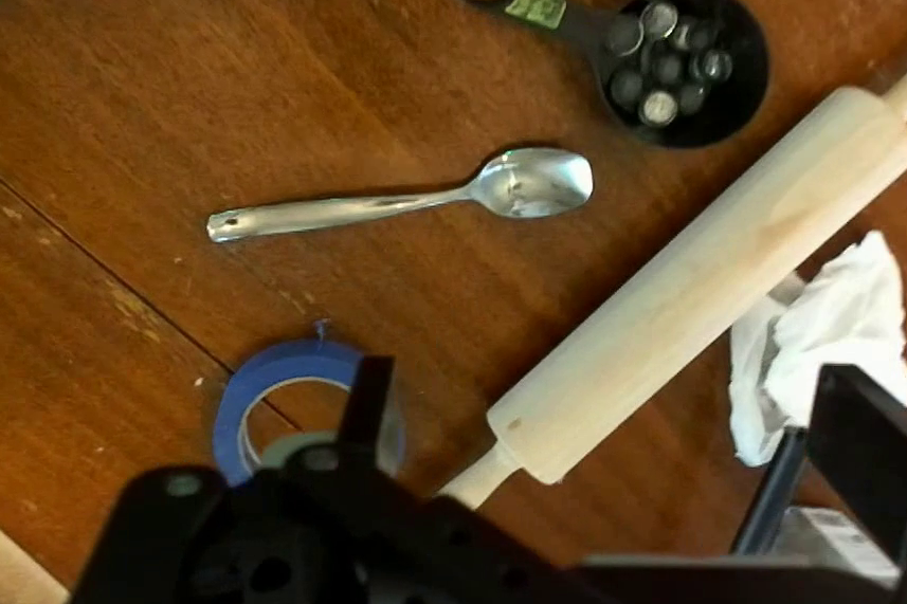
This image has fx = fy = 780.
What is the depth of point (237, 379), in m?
0.44
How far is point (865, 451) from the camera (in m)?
0.14
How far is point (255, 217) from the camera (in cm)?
41.8
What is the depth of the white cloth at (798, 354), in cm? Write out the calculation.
True span ≈ 11.1 cm
Edges: (729, 380), (904, 316)
Apparent span = √((904 - 729)² + (380 - 316)²) = 186 px
Depth = focal length × true span / apparent span = 780 × 11.1 / 186 = 46.5 cm
